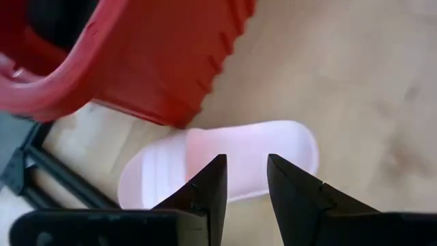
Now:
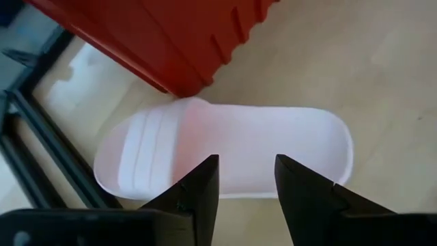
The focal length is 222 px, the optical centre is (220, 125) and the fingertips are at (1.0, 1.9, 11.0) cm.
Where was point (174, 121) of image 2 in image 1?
[180, 149]
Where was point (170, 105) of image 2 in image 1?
[172, 136]
